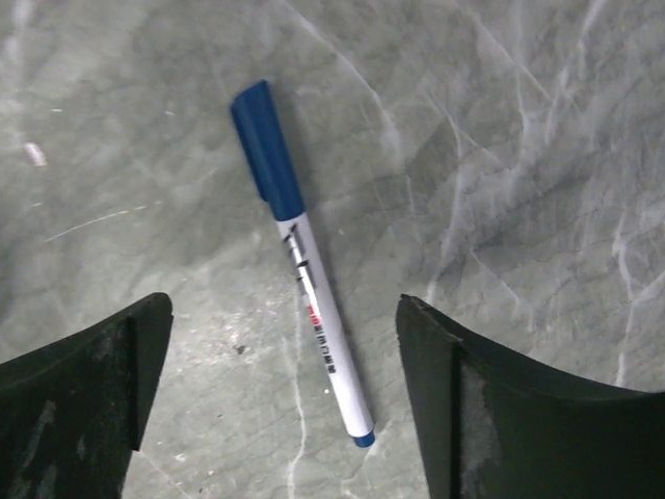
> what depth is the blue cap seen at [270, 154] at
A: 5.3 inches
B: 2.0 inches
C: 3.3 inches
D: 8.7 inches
A
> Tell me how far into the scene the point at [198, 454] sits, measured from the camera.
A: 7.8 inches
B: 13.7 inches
A
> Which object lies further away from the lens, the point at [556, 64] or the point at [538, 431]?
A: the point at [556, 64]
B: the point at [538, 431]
A
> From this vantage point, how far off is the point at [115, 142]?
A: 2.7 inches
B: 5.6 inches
B
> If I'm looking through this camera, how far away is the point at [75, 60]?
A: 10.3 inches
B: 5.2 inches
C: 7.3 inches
B
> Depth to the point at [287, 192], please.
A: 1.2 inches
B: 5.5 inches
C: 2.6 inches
B
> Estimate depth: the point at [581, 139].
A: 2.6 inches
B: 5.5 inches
B
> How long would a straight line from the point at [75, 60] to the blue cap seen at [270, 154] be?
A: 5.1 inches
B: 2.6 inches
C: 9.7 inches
B
